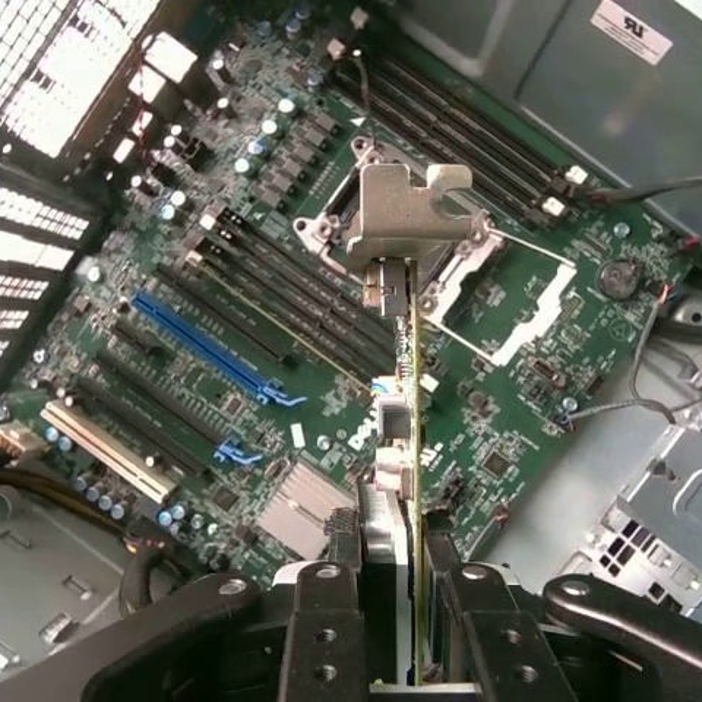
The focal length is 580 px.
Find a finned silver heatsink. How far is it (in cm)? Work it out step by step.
Location: (299, 514)
Endpoints: (282, 544), (327, 479)
Size in pixels = sqrt((327 - 282)**2 + (544 - 479)**2) = 79 px
Actual size ~ 4.5 cm
Distance = focal length * actual size / size in pixels = 580 * 4.5 / 79 = 33.0 cm
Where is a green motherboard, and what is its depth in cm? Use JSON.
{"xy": [225, 278], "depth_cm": 31.0}
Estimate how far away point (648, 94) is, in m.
0.237
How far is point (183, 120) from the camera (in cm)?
32.7
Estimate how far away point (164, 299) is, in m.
0.334
